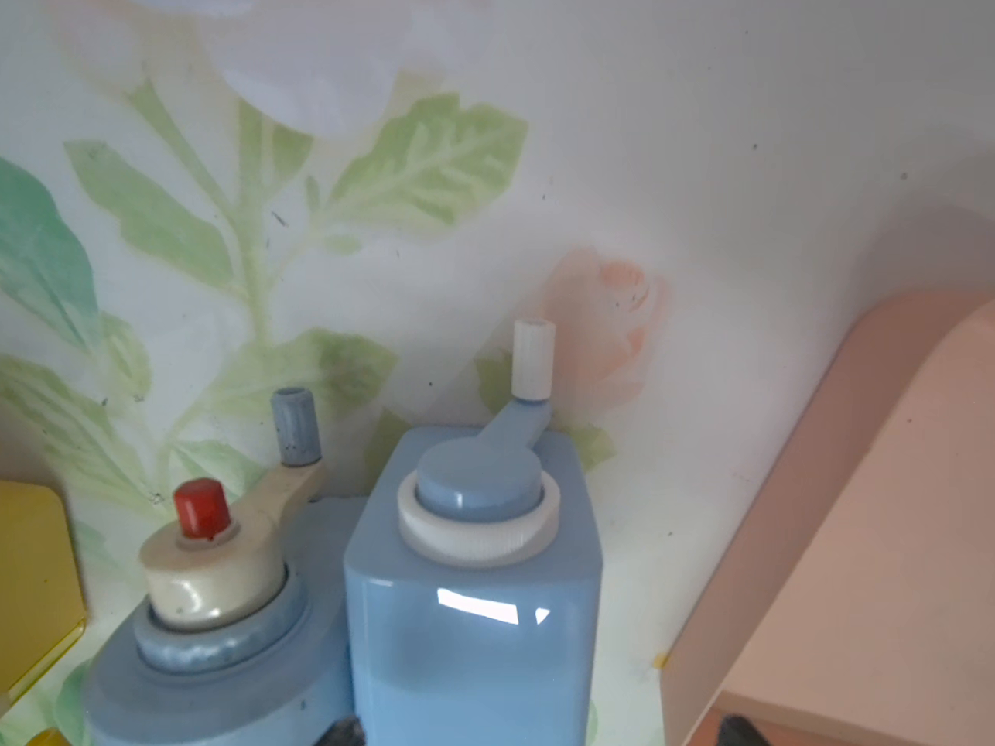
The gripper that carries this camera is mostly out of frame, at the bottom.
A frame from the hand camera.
- remaining stroke from the jaw tips to the light-blue pencil sharpener @ (473, 549) (inches): 0.8
- left or right from the fingertips to the light-blue pencil sharpener @ (473, 549): left
